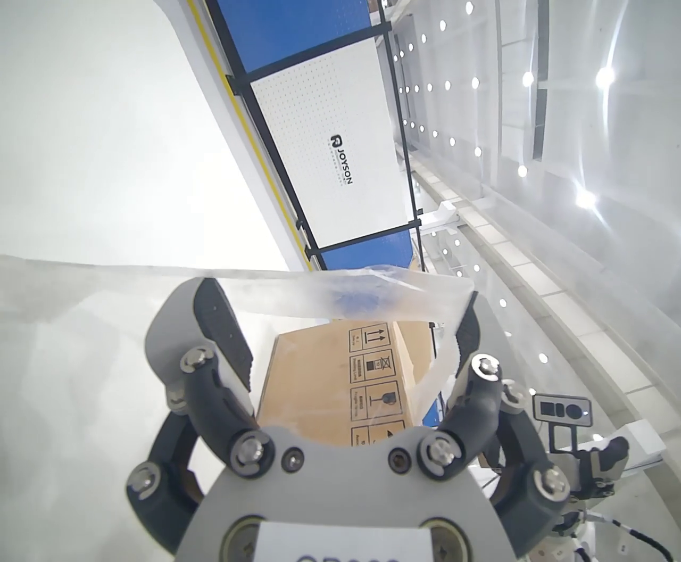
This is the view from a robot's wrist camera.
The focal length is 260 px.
camera depth of the spot at 373,164 (millimeters): 2115
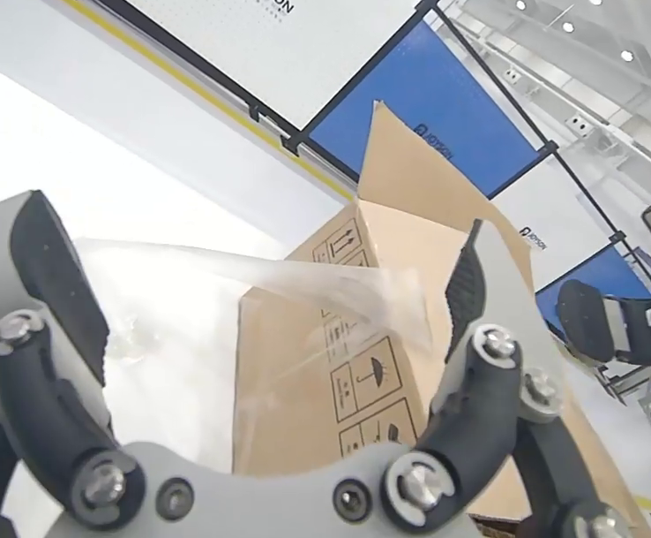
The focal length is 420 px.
camera depth of the spot at 344,3 (millimeters): 2021
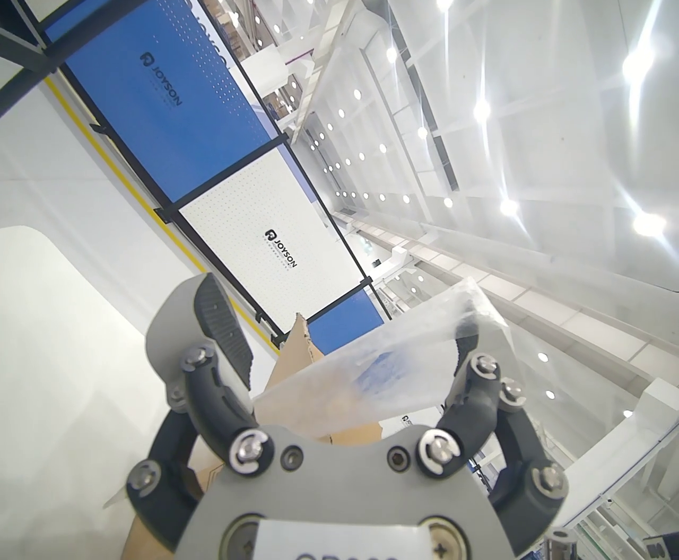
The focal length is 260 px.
camera depth of the spot at 124,185 (millimeters): 1674
